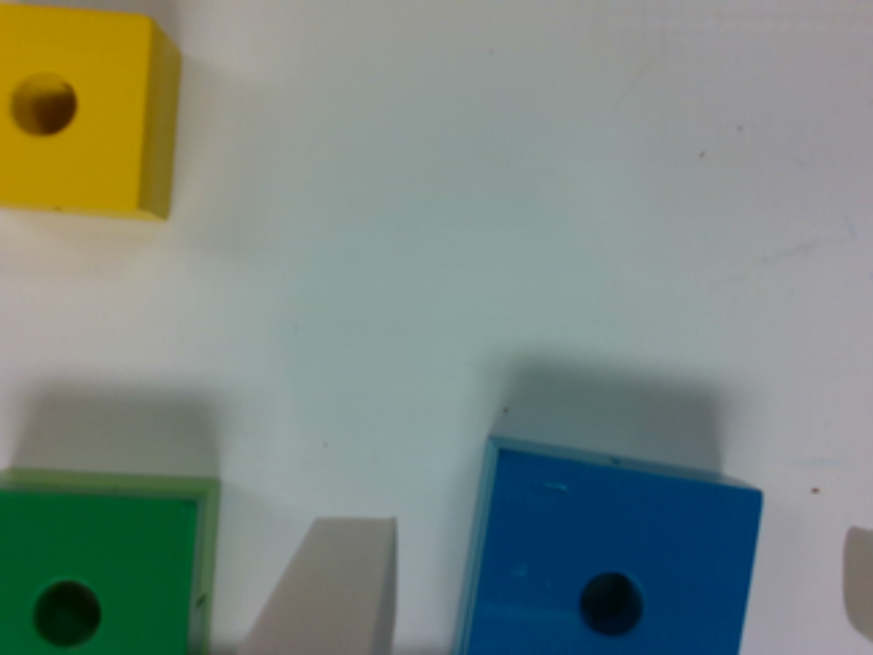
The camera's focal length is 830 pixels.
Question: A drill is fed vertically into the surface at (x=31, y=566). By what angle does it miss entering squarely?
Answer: 1°

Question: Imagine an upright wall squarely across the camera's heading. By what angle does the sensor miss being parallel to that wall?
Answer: 87°

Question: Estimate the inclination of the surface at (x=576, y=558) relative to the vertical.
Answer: 89°

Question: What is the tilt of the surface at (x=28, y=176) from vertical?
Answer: 88°

